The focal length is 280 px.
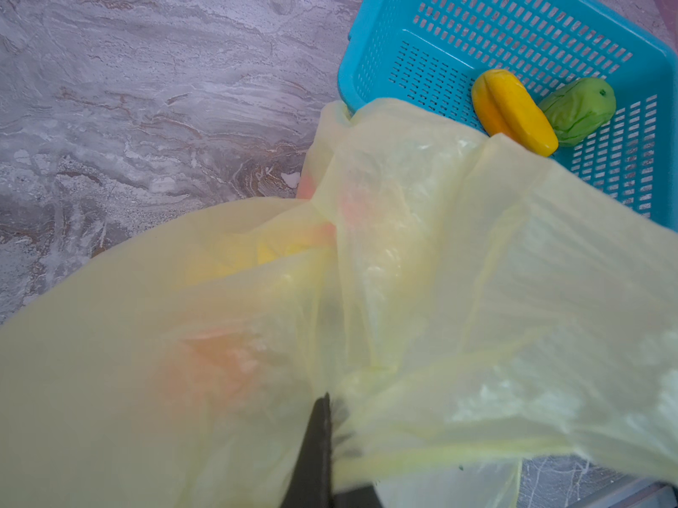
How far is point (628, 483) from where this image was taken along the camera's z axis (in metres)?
0.337

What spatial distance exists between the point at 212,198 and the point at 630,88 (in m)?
0.505

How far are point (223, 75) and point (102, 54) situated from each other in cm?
12.2

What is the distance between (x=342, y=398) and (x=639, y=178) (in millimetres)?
417

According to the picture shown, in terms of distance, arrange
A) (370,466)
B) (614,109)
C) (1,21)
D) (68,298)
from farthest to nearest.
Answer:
(614,109) → (1,21) → (68,298) → (370,466)

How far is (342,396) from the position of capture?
92 millimetres

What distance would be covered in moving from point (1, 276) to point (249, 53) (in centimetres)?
31.7

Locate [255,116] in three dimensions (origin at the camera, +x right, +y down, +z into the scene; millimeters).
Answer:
(-95, -146, 319)

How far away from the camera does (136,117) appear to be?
0.289 metres

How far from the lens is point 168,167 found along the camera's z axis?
28.7cm

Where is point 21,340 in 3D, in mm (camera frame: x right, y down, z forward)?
(-261, 67, 229)

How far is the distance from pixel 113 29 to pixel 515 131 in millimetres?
468

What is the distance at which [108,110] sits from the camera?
0.284m

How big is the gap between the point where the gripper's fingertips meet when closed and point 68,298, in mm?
274

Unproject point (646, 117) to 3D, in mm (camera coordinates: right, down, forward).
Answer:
(350, -146, 333)

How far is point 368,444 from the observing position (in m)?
0.078

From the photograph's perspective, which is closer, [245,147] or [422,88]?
[245,147]

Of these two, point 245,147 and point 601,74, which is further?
point 601,74

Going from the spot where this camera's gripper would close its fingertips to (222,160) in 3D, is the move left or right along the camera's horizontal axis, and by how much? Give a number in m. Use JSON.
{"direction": "left", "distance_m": 0.121}

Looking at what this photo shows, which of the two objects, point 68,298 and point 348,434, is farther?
point 68,298

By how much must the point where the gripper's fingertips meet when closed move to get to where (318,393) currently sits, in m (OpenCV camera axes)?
(-0.008, 0.019, 0.056)

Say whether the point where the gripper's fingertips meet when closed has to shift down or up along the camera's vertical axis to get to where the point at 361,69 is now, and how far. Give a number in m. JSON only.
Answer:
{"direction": "up", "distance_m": 0.207}

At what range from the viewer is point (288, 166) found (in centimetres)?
31.7

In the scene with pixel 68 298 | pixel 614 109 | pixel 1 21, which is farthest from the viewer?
pixel 614 109

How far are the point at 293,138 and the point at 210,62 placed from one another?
125 millimetres

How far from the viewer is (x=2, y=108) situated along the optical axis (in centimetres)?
26.2

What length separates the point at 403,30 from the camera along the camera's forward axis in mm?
376
